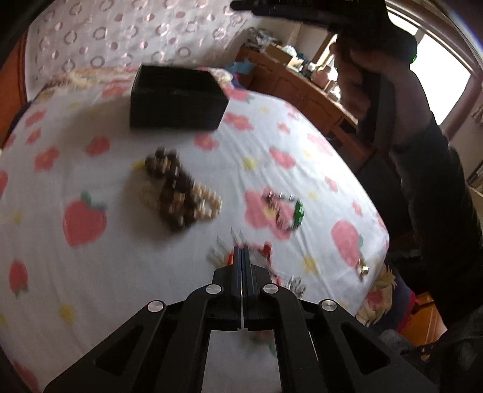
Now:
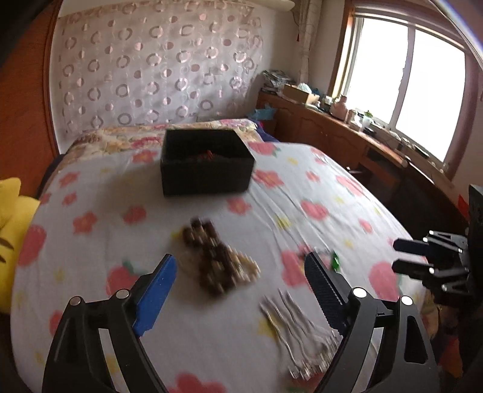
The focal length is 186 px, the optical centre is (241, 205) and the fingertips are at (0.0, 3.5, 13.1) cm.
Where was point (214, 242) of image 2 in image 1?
[176, 171]
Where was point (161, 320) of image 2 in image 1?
[117, 256]
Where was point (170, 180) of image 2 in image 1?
[139, 111]
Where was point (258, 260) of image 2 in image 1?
[221, 196]
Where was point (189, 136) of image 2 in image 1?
[164, 71]
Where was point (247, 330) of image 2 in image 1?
[205, 267]
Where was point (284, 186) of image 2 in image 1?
[254, 131]
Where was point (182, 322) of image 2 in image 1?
[139, 258]
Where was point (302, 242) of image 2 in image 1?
[267, 185]
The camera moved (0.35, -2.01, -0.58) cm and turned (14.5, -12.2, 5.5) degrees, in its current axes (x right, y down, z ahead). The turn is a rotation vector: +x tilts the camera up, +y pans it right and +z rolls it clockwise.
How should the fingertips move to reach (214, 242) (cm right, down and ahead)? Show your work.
In image 1: (176, 171)
Lens distortion: too large to triangulate
Estimated depth: about 17.6 cm
Right of the camera = (x - centre x) * depth / focal length = (214 - 241) * 17.6 / 186 = -2.6 cm
Down from the camera = (y - centre y) * depth / focal length = (242 - 205) * 17.6 / 186 = 3.5 cm
From the fingertips = (right, down, depth) - fingertips = (-2.6, 3.5, 17.6) - (0.0, 3.5, 13.1) = (-2.6, 0.0, 4.5) cm
Between the fingers? no
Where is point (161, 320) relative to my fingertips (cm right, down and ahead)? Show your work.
In image 1: (117, 256)
Lens distortion: too large to triangulate
Estimated depth: about 13.0 cm
Right of the camera: about -7.1 cm
Down from the camera: about 10.2 cm
From the fingertips = (right, down, depth) - fingertips = (-7.1, 10.2, 13.0) - (0.0, 3.5, 13.1) = (-7.1, 6.7, -0.1) cm
Between the fingers? no
